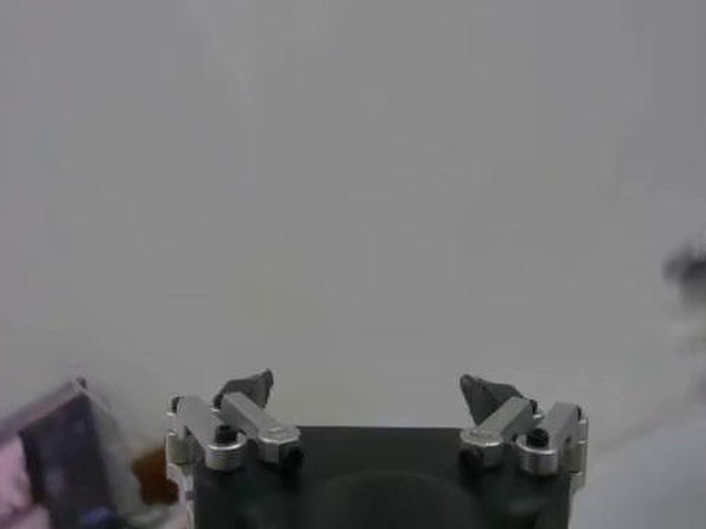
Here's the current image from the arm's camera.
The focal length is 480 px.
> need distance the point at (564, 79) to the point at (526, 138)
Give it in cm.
About 9.5cm apart.
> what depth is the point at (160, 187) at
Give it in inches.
It's 33.0in away.
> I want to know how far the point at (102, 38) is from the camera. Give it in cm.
Its depth is about 87.2cm.
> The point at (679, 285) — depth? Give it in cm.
It's 35.6cm away.
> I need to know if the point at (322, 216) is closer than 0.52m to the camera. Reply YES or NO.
NO
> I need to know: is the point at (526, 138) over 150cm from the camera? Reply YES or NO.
NO
